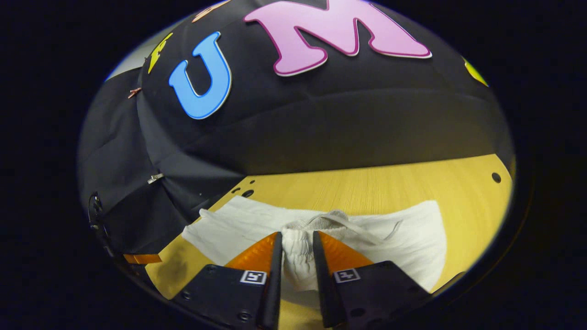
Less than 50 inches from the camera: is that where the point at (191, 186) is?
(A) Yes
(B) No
A
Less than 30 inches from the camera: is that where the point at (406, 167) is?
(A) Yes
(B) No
A
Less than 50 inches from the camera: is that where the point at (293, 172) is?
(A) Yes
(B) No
A
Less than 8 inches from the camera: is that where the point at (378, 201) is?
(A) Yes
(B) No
B
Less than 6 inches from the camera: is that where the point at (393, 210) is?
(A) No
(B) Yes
A
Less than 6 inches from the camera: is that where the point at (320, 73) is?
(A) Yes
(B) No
B
